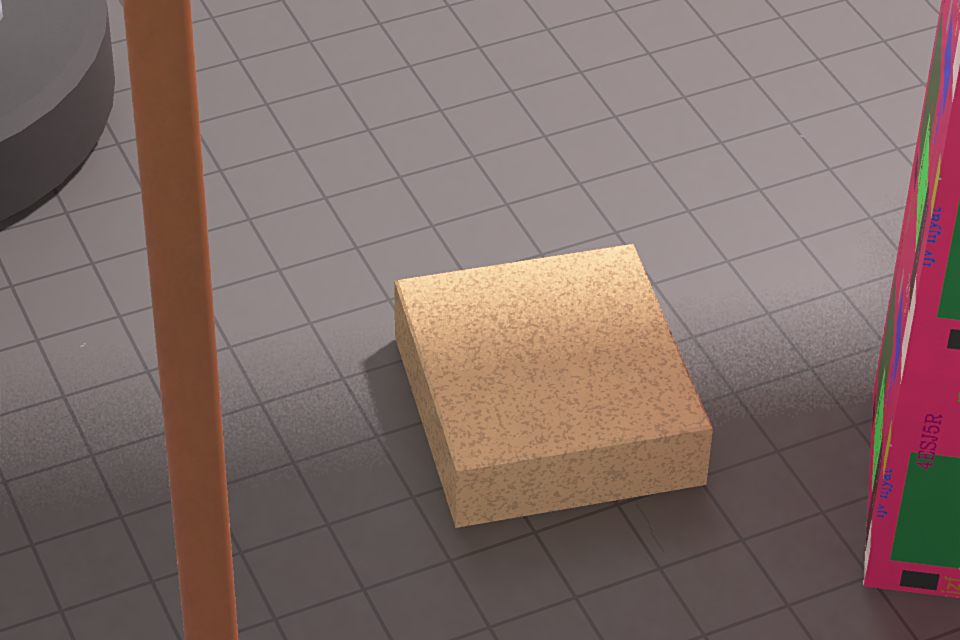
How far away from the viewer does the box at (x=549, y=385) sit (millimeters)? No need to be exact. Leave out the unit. 651
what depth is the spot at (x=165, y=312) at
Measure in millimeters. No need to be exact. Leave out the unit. 401
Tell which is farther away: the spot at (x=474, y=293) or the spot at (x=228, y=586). spot at (x=474, y=293)
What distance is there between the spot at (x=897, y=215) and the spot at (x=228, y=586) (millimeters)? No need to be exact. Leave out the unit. 338
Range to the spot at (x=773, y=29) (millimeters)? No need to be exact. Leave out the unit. 798
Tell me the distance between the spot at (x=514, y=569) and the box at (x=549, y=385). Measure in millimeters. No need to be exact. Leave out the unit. 49
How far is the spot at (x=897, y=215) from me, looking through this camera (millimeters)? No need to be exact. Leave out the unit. 735
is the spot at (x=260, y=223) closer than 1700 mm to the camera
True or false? true
